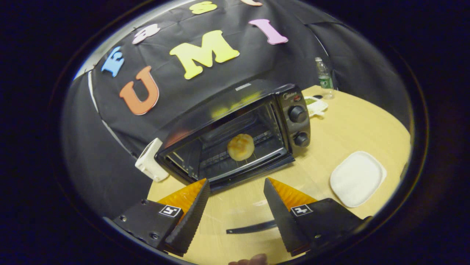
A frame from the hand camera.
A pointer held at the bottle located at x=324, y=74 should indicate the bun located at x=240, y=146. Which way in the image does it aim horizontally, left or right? left
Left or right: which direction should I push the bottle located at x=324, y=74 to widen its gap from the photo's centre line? right
